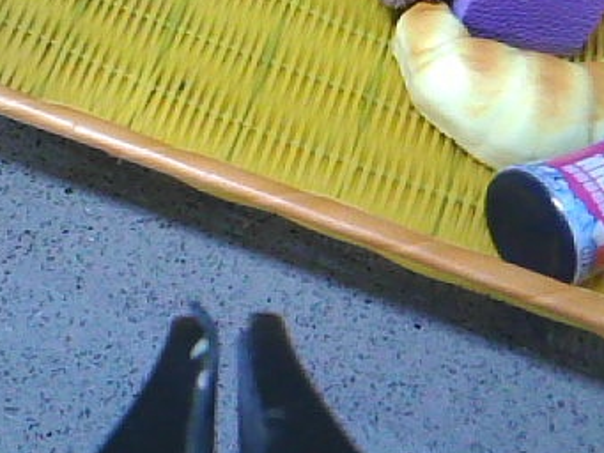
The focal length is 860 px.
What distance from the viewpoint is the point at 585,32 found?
0.398 m

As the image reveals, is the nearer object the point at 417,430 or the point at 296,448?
the point at 296,448

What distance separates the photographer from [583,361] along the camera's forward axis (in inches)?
13.92

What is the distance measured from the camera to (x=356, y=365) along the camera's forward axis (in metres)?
0.335

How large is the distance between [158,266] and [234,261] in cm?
3.0

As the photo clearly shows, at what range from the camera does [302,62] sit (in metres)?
0.389

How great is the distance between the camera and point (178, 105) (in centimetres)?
36.3

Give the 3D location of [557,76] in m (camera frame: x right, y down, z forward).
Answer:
(0.101, -0.060, 0.352)

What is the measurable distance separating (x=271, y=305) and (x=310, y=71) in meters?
0.111

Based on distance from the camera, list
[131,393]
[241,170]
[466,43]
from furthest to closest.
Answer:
[466,43] → [131,393] → [241,170]

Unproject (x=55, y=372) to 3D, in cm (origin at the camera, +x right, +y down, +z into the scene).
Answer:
(-8.8, 5.2, 31.2)

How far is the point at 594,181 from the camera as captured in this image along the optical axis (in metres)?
0.318

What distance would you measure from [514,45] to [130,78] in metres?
0.176

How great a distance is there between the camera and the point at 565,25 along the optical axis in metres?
0.392

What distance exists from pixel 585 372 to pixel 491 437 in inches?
1.91

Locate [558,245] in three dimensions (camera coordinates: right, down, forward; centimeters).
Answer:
(8.9, 0.6, 31.6)

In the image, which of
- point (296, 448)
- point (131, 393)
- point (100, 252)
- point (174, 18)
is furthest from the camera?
point (174, 18)

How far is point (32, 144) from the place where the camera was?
353 mm

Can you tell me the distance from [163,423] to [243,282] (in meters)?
0.256

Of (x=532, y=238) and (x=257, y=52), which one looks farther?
(x=257, y=52)

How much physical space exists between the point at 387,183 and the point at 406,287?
0.043 meters

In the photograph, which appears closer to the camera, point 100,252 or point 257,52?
point 100,252

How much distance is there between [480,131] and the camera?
358mm
